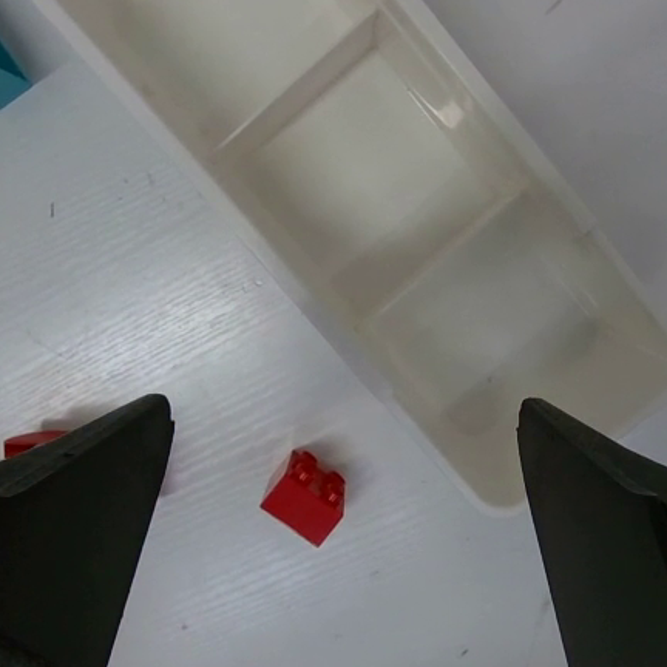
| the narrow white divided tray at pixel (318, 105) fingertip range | 161 mm. |
